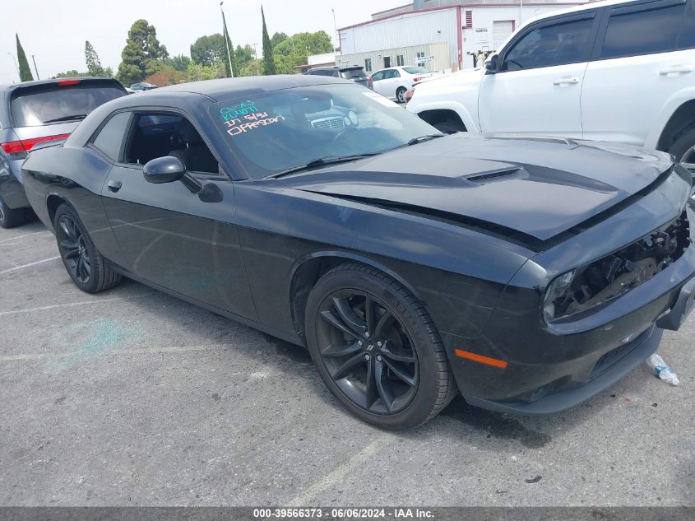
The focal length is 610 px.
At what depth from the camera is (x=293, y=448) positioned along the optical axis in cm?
268

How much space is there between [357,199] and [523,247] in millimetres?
802

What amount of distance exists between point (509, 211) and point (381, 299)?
0.61 m

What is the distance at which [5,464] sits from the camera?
282 cm

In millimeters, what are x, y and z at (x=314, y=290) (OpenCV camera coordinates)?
(-150, 138, 2785)

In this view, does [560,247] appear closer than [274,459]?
Yes

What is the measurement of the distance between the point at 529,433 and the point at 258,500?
3.81 feet

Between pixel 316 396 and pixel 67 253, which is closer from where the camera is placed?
pixel 316 396

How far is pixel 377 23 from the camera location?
53719 millimetres

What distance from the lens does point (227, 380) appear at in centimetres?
335

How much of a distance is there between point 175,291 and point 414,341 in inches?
76.4

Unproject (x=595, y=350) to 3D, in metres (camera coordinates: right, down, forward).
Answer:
(0.91, 0.33, 2.24)

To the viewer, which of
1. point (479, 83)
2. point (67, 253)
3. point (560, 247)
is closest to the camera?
point (560, 247)

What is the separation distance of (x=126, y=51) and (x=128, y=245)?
76420 mm

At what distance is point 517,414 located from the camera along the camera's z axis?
233cm

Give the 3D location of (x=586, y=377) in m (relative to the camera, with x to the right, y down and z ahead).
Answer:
(0.92, 0.45, 2.34)

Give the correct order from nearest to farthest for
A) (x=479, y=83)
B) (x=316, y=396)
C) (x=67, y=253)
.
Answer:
1. (x=316, y=396)
2. (x=67, y=253)
3. (x=479, y=83)

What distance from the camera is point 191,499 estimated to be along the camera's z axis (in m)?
2.44

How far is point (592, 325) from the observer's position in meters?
2.19

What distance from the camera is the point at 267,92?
366 cm

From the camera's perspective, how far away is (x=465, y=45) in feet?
155

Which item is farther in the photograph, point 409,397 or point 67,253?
point 67,253

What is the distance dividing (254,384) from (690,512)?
2.05 metres
